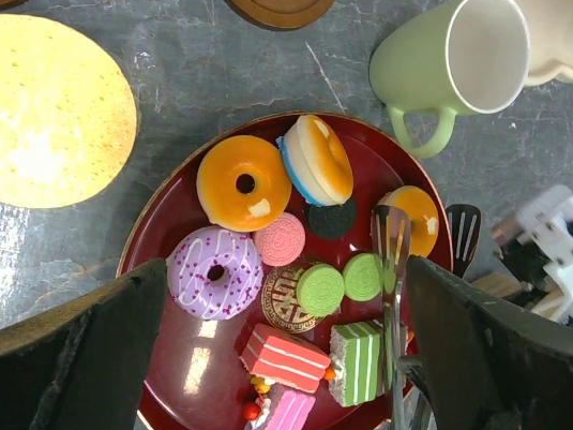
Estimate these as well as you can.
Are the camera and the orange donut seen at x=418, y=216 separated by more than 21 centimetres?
yes
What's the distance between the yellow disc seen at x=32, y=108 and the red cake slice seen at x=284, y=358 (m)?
approx. 0.243 metres
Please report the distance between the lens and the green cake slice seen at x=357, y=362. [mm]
approx. 361 millimetres
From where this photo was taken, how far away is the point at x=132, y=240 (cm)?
approx. 27.6 centimetres
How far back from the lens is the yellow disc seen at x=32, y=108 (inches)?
approx. 9.1 inches
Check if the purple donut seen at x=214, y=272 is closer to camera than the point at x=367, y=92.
yes
